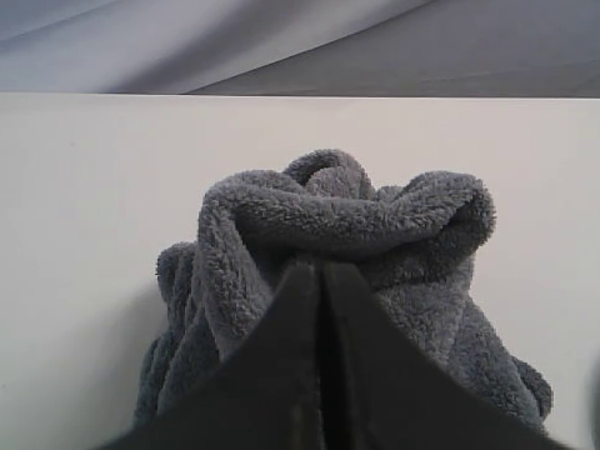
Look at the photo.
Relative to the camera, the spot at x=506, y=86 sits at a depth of 1102 millimetres.
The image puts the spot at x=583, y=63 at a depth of 1071 millimetres.
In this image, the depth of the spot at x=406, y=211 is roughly 273 millimetres.
